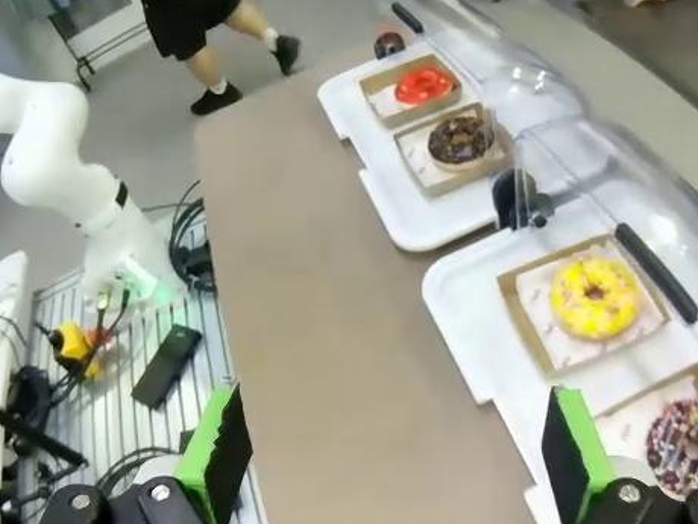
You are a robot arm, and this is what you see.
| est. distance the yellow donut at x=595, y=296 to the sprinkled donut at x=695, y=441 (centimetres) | 19.1 |
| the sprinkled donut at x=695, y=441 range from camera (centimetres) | 39.5 |
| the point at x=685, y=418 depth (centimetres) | 40.7 |
